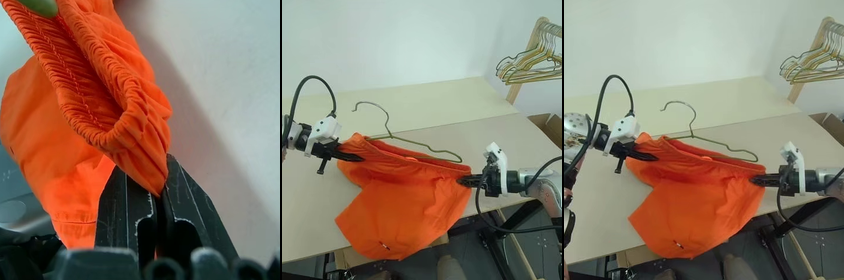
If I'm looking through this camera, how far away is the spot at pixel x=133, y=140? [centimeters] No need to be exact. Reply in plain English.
6 cm or so.

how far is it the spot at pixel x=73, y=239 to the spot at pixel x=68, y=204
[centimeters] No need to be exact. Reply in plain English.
I'd say 3 cm.

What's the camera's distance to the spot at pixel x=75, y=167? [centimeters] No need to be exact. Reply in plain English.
Estimated at 19 cm.

